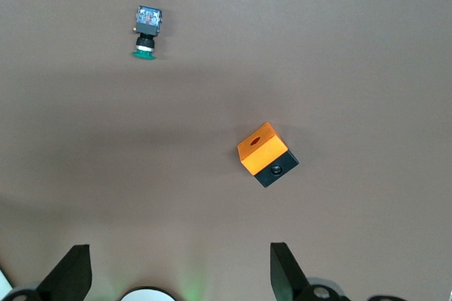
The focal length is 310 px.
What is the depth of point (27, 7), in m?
0.496
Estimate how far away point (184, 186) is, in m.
0.601
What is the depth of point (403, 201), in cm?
59.8
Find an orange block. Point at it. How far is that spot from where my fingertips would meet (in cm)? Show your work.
Where the fingertips would meet: pixel (180, 248), depth ~ 16.4 cm
Orange block: pixel (263, 147), depth ~ 49.1 cm
Forward = object depth - fingertip depth = 49.1 - 16.4 = 32.7 cm
Right of the fingertips ~ 11.1 cm
Down from the fingertips ~ -4.3 cm
Straight-line distance = sqrt(forward**2 + right**2 + down**2) = sqrt(32.7**2 + 11.1**2 + (-4.3)**2) = 34.8 cm
